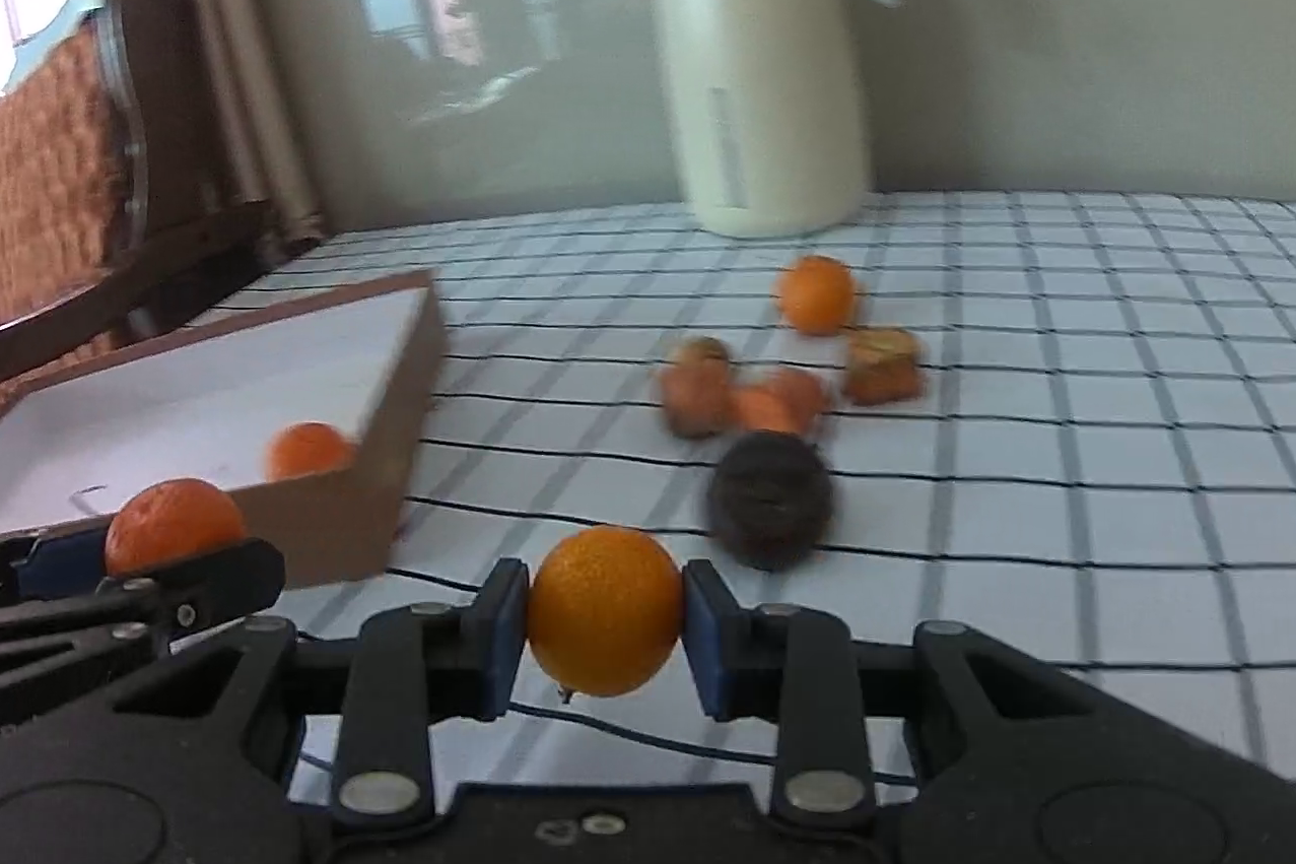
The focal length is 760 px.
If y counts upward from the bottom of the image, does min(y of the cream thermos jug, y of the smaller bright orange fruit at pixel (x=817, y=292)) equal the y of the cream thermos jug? No
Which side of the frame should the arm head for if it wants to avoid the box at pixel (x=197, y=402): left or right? Right
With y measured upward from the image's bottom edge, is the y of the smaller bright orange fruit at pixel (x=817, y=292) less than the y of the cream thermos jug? Yes
